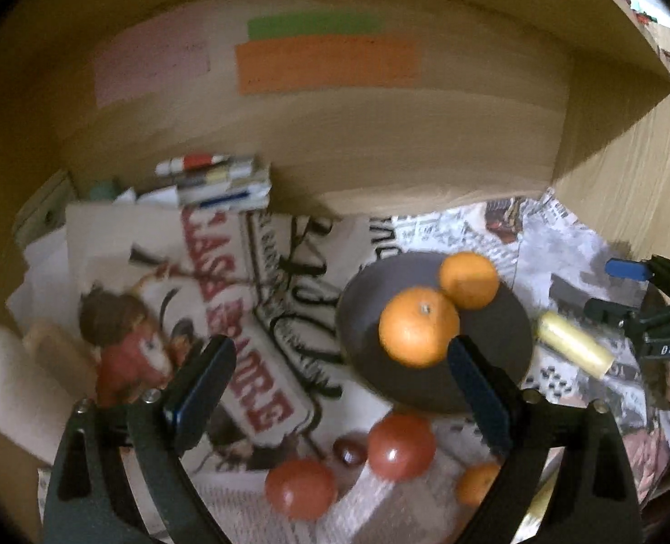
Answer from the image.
<question>Which object has the greater depth, the point at (163, 382) or the point at (395, 151)? Answer in JSON.</question>
<answer>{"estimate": "point at (395, 151)"}</answer>
<question>How far is the point at (163, 382) from the point at (483, 413) (inches)? Answer in JSON.</question>
<answer>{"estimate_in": 10.1}</answer>
<question>The point at (230, 384) nearer to the lens than the point at (375, 256)? Answer in JSON.</question>
<answer>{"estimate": true}</answer>
<question>From the camera, how far is the point at (200, 61) (inches)? Answer in JSON.</question>
<answer>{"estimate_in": 8.0}</answer>
<question>Tell me the distance between the camera and the point at (329, 399). Report lengths in inches. Answer in JSON.</question>
<answer>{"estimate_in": 8.3}</answer>
<question>What's the camera's distance to the point at (483, 413) (inches)? Answer in JSON.</question>
<answer>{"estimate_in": 2.9}</answer>
<question>In the actual world, the point at (329, 399) is how far from the point at (200, 61) (inches)? Answer in JSON.</question>
<answer>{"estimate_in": 13.8}</answer>
